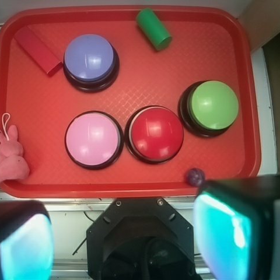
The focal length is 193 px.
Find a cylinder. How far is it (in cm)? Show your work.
Pixel: (154, 27)
Endpoints: (140, 11), (166, 47)
Apparent span = √((166 - 140)² + (47 - 11)²) = 44 px
Physical span ≈ 6.9 cm
Depth = focal length × physical span / apparent span = 193 × 6.9 / 44 = 30.3 cm
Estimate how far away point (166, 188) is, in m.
0.28
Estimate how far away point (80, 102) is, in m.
0.30
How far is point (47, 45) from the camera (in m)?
0.31
